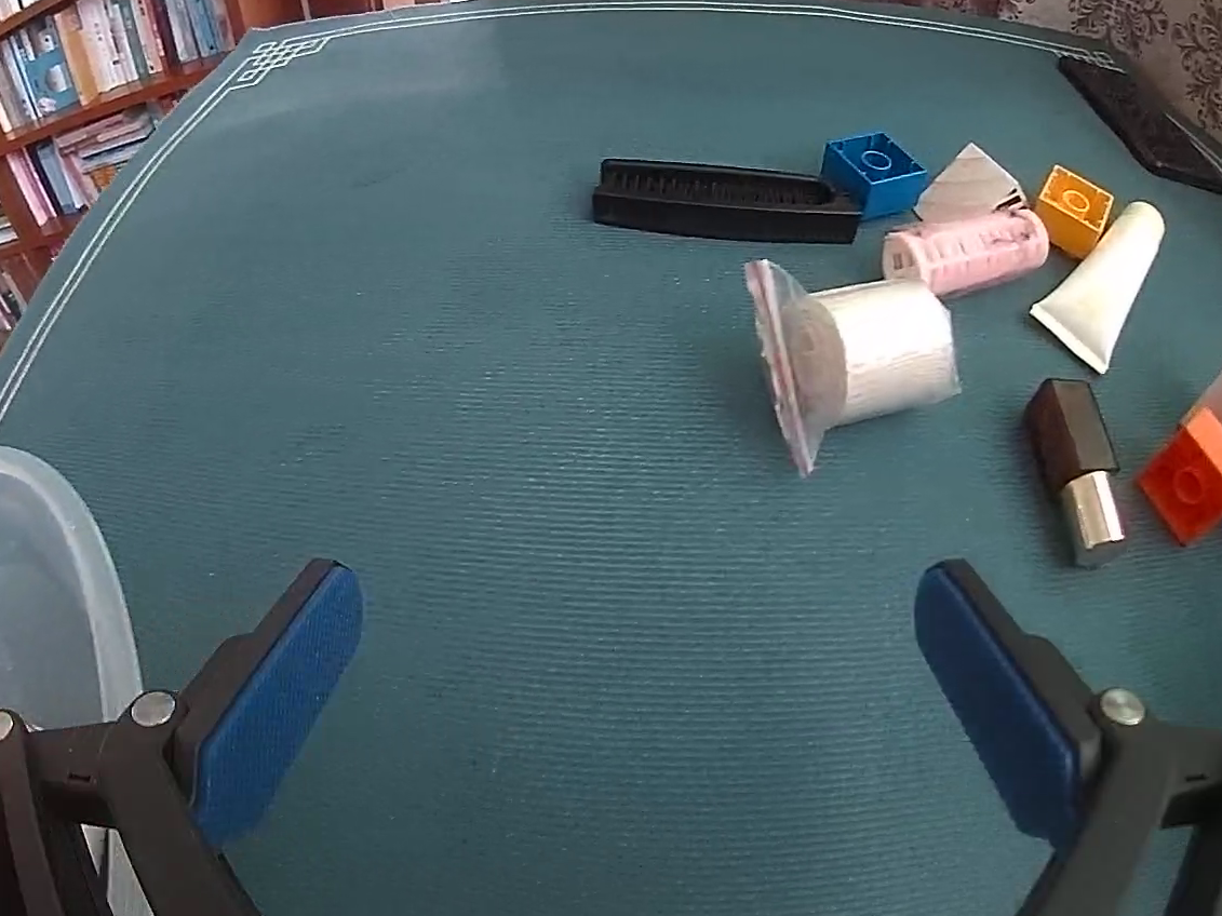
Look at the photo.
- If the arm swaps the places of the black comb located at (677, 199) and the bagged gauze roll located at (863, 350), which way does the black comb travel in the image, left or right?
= right
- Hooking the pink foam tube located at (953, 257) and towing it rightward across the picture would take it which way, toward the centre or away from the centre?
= away from the centre
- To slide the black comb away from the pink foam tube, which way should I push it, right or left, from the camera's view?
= left
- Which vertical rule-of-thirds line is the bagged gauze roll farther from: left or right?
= left
